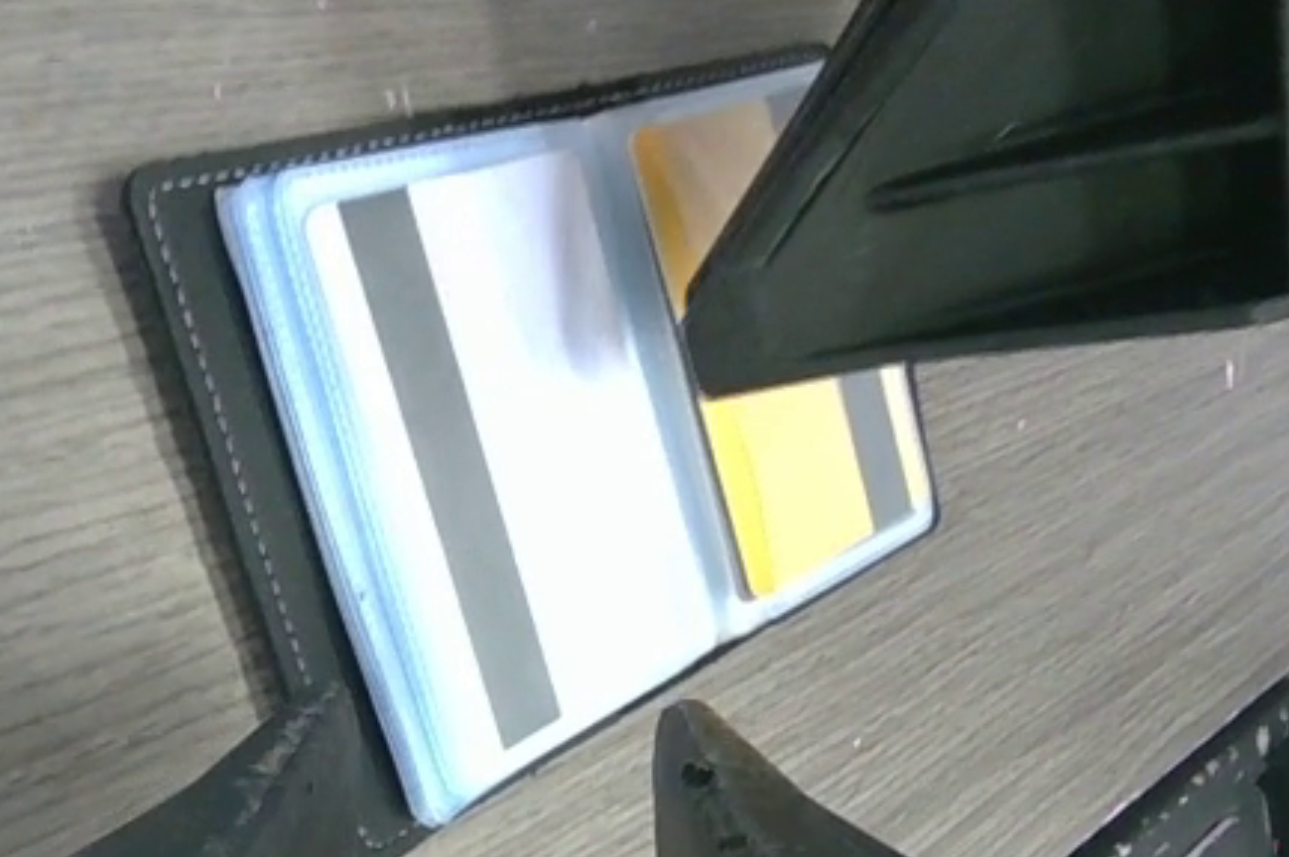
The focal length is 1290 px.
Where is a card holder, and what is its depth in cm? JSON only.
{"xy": [525, 525], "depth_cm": 20.2}
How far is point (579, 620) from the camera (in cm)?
20.9
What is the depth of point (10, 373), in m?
0.164
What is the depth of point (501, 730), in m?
0.198
